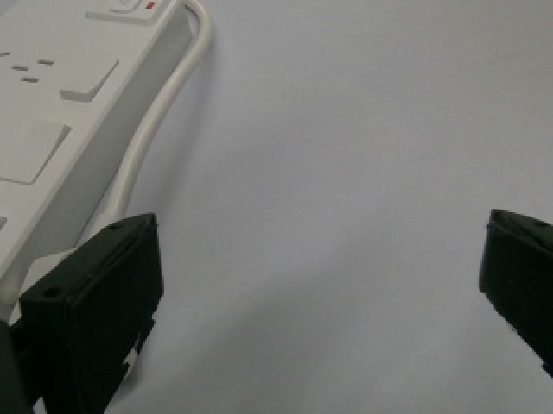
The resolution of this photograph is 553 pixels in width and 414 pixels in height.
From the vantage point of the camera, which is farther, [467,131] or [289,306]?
[467,131]

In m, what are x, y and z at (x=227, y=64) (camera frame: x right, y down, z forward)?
(-0.028, -0.081, 0.213)

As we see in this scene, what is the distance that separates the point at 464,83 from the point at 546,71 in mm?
54

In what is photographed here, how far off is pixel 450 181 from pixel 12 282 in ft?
0.577

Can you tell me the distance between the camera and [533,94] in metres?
0.201

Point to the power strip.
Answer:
[11, 147]

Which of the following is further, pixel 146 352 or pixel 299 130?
pixel 299 130

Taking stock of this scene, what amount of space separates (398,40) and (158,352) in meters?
0.214

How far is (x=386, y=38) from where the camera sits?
227mm

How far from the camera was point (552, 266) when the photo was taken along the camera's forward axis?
0.072 meters

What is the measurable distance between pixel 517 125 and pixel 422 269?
103 mm

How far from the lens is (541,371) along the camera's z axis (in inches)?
4.96

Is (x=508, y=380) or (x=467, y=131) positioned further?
(x=467, y=131)

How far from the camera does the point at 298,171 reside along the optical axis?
172 millimetres

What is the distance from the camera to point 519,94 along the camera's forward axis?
20.1 centimetres

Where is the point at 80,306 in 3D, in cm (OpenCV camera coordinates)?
(-3.3, 1.7, 6.2)

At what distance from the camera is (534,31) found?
23.3cm

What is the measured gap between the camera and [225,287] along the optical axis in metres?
0.142
